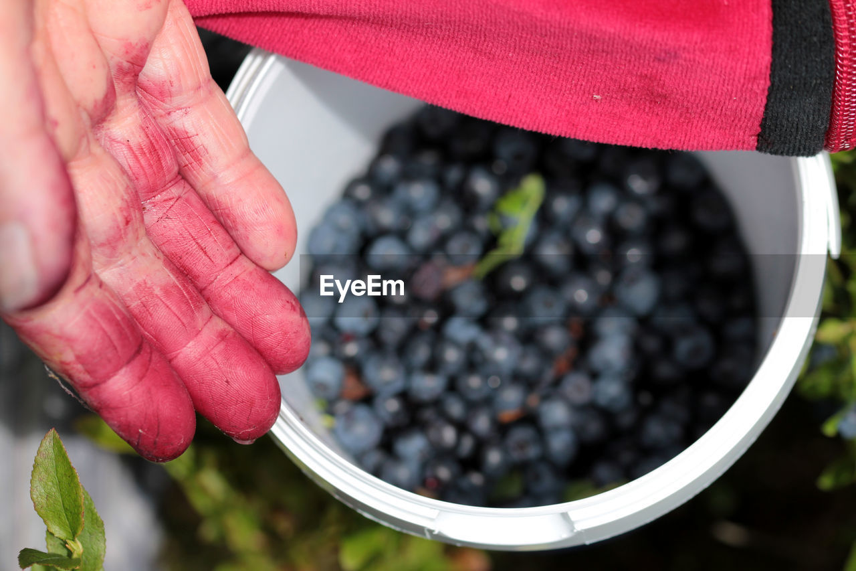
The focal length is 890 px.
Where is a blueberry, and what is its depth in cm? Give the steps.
Position in the image: (358, 429)
Edge pixels: (334, 417), (379, 440)
Size in the image = √((379 − 334)² + (440 − 417)²) = 51 px
Physical size ≈ 1.5 cm
Depth = focal length × physical size / size in the image = 890 × 1.5 / 51 = 26.2 cm
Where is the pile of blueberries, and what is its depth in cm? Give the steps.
Position in the image: (533, 319)
Edge pixels: (311, 322), (752, 302)
Size in the image = √((752 − 311)² + (322 − 302)²) = 441 px
Physical size ≈ 14.0 cm
Depth = focal length × physical size / size in the image = 890 × 14.0 / 441 = 28.3 cm
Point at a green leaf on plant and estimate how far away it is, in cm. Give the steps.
Position in the image: (57, 488)
Edge pixels: (47, 433), (67, 540)
Size in the image = √((67 − 47)² + (540 − 433)²) = 109 px
Physical size ≈ 2.3 cm
Depth = focal length × physical size / size in the image = 890 × 2.3 / 109 = 18.8 cm
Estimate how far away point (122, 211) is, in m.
0.20
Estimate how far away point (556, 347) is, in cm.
28.2
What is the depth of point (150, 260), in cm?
21.2
